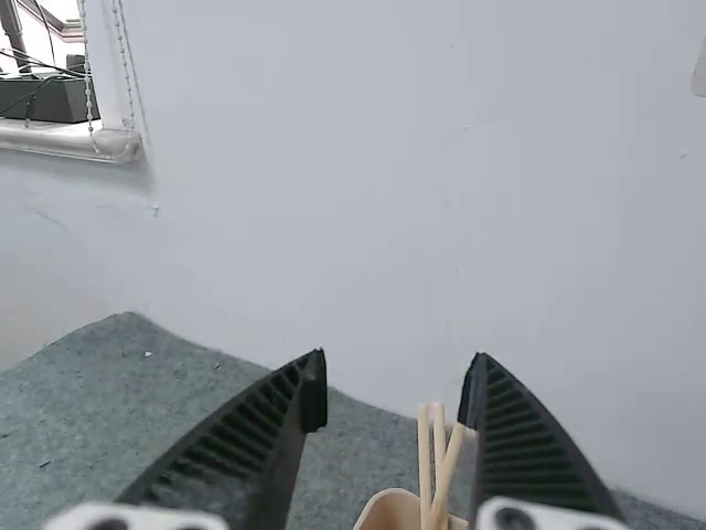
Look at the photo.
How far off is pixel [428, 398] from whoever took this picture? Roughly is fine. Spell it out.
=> fifty-three centimetres
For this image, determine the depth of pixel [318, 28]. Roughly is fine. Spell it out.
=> forty-three centimetres
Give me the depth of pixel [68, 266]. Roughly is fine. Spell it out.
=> seventy-nine centimetres
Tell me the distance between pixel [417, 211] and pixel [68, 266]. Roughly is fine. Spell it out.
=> sixty-one centimetres
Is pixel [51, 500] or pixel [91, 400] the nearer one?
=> pixel [51, 500]
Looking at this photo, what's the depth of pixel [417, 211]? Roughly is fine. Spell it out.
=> forty-five centimetres
